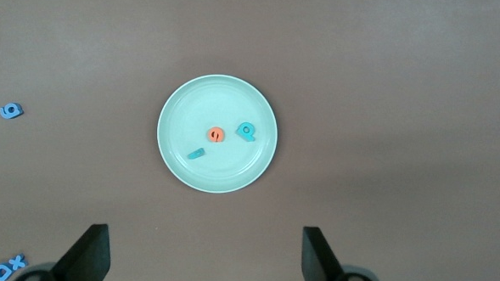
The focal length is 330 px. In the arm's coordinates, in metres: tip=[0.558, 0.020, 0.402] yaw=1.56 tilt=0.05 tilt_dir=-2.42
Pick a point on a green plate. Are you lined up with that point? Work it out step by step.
Green plate: pixel (212, 100)
Spot straight below the gripper: (229, 130)
Error right in the picture ≈ -0.029 m
Error up in the picture ≈ 0.053 m
Picture right, in the arm's axes = (cos(yaw), sin(yaw)) = (cos(1.56), sin(1.56)) = (0.011, 1.000)
Picture up, in the arm's axes = (-sin(yaw), cos(yaw)) = (-1.000, 0.011)
Move = error right * picture right + error up * picture up = -0.029 * (0.011, 1.000) + 0.053 * (-1.000, 0.011) = (-0.053, -0.028) m
New position = tip + move = (0.558, 0.020) + (-0.053, -0.028) = (0.505, -0.008) m
Length of the move = sqrt((-0.053)^2 + (-0.028)^2) = 0.060 m
Lined up (within 0.02 m)? 0.060 >= 0.02, so no
